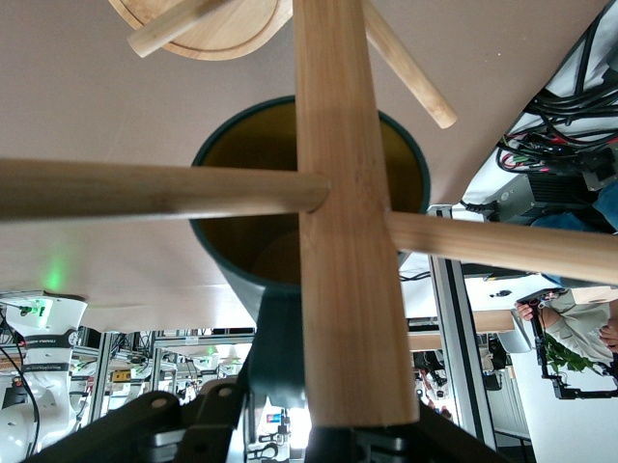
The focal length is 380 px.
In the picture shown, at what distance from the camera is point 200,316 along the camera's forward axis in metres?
1.49

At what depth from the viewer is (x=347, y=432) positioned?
0.292 ft

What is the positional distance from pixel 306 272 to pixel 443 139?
44.2cm

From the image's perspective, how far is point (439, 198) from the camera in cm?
63.1

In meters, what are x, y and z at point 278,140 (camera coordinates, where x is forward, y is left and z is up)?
(0.154, 0.014, 0.039)

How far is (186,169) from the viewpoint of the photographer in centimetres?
7.0

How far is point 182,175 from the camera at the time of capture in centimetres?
6.8

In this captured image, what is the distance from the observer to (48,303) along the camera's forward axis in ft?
3.50

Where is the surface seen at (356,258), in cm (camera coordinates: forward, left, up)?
(8.7, -1.0, -0.5)

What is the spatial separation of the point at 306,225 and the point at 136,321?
5.394 ft

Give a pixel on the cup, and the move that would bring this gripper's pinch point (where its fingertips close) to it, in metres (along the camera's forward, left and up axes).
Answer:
[246, 145], offset (-0.017, 0.015, 0.098)

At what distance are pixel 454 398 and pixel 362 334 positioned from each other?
1.767 feet

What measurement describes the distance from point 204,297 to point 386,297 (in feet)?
3.89

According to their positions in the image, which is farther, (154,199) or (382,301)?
(382,301)

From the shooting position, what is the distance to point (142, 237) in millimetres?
721

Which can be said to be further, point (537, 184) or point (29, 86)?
point (537, 184)

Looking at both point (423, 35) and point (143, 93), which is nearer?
point (423, 35)

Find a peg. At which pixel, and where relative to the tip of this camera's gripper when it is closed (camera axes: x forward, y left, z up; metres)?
[146,188], offset (-0.102, 0.017, 0.070)

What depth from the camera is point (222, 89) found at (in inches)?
14.93
